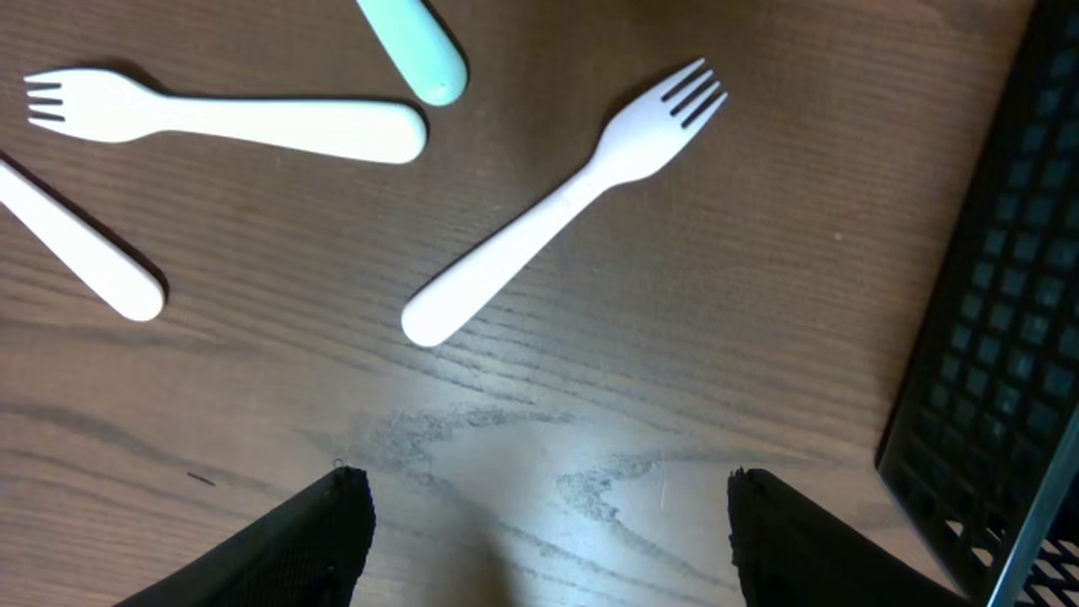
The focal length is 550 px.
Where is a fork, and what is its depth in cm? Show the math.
Position in the image: (658, 123)
Opposite edges: (410, 337), (712, 78)
Apparent size = √((712 - 410)² + (337 - 78)²) = 398 px
Actual size ≈ 15.9 cm
Depth = focal length · actual size / apparent size = 550 · 15.9 / 398 = 22.0 cm
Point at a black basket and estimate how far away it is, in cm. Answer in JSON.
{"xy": [980, 449], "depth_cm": 18.4}
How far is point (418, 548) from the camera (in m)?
0.263
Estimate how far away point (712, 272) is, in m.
0.226
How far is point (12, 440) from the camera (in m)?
0.256
